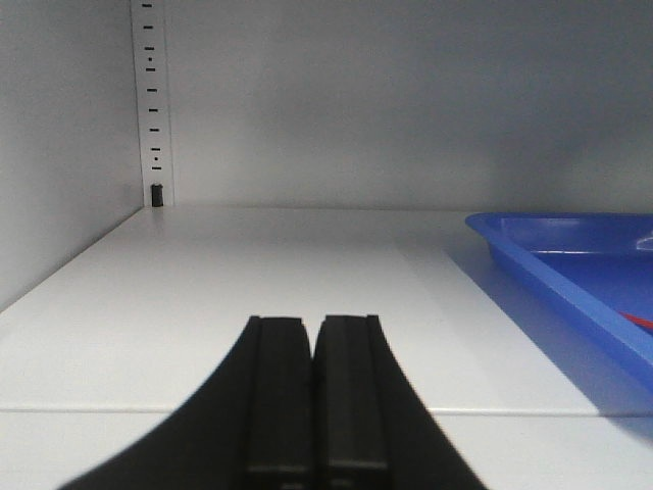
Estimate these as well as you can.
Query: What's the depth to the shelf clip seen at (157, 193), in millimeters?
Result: 525
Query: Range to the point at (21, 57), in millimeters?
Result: 297
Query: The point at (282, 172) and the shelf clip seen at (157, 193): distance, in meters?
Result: 0.132
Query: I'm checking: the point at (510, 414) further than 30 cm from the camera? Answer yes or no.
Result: no
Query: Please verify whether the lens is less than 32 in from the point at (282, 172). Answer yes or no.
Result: yes
